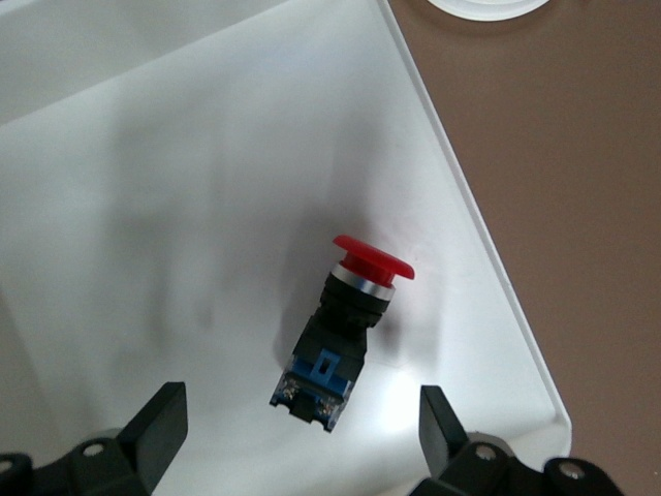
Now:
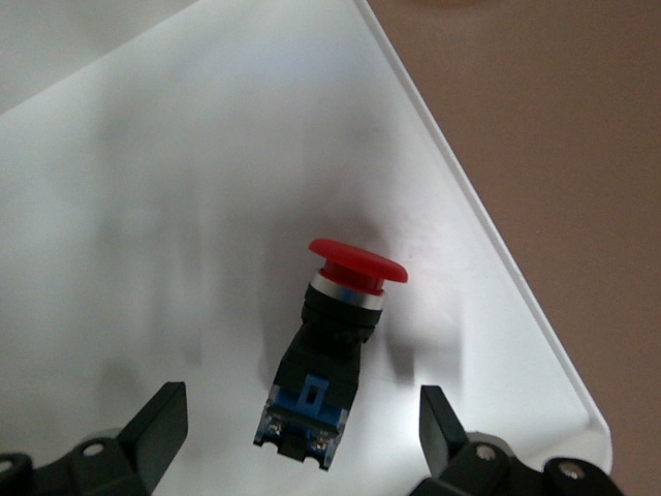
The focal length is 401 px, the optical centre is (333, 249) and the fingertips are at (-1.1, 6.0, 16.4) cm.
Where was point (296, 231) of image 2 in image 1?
[319, 227]
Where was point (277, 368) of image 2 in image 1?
[297, 340]
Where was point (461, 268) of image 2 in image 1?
[458, 273]
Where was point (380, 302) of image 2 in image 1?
[389, 294]
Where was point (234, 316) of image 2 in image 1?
[256, 296]
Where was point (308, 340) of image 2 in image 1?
[324, 320]
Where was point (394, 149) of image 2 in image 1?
[410, 163]
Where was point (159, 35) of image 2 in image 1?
[202, 48]
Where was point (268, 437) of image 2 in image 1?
[281, 400]
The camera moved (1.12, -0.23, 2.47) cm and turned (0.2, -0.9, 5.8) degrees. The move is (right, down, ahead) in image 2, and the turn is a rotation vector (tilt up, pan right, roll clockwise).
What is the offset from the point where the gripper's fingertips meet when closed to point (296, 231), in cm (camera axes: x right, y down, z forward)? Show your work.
Match in image 1: (319, 227)
Lens distortion: small
With the camera's turn undone = (319, 227) rotated by (-0.2, 0.9, -5.8) degrees = (323, 230)
Shift in x = 323 - 296 = 27 px
Pixels from centre = 323 - 333 = -10 px
Depth = (focal length × move right - pixels from centre × move ahead) / shift = (401 × 1.12 - (-10) × 2.47) / 27 = (449.12 - (-24.7)) / 27 = 473.82 / 27 = 17.5 cm
Right of the camera = (x - centre x) × depth / focal length = (296 - 333) × 17.5 / 401 = -1.6 cm
Down from the camera = (y - centre y) × depth / focal length = (231 - 249) × 17.5 / 401 = -0.8 cm
Offset = (right, down, depth) - fingertips = (-1.6, -0.8, 17.5) - (-1.1, 6.0, 16.4) = (-0.5, -6.8, 1.1) cm
If I closed now, would that point be between the fingertips? no
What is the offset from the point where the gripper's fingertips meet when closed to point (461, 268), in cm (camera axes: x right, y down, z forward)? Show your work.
Match in image 1: (458, 273)
Lens distortion: small
With the camera's turn undone = (458, 273) rotated by (-0.2, 0.9, -5.8) degrees = (467, 261)
Shift in y = 261 - 268 = -7 px, too small to triangulate
Depth by eye ≈ 17.0 cm
Right of the camera = (x - centre x) × depth / focal length = (461 - 333) × 17.0 / 401 = 5.4 cm
Down from the camera = (y - centre y) × depth / focal length = (268 - 249) × 17.0 / 401 = 0.8 cm
Offset = (right, down, depth) - fingertips = (5.4, 0.8, 17.0) - (-1.1, 6.0, 16.4) = (6.5, -5.2, 0.6) cm
If I closed now, would that point be between the fingertips? no
